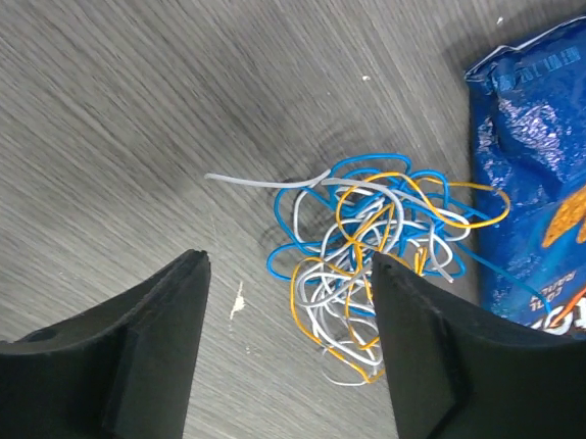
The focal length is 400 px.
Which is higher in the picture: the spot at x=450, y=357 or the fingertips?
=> The fingertips.
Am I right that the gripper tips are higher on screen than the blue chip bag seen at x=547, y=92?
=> No.
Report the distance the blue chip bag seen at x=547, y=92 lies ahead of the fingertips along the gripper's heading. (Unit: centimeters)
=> About 7.1cm.
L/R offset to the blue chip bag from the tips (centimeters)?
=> 11.4cm to the right.
